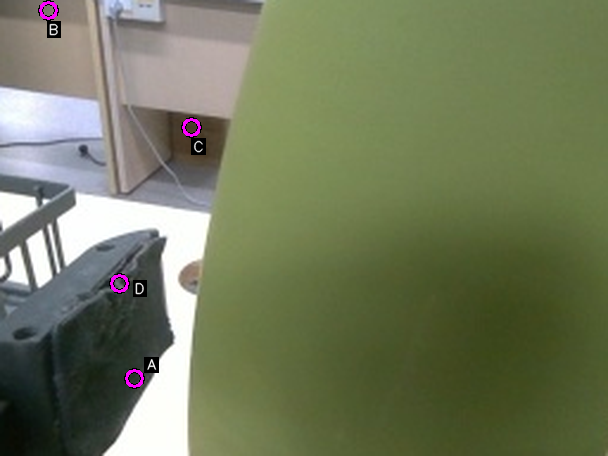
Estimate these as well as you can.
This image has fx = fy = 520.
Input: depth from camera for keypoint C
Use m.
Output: 2.03 m
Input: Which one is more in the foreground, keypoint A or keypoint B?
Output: Keypoint A
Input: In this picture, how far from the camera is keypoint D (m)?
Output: 0.08 m
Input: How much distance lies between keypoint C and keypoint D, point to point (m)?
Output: 2.04 m
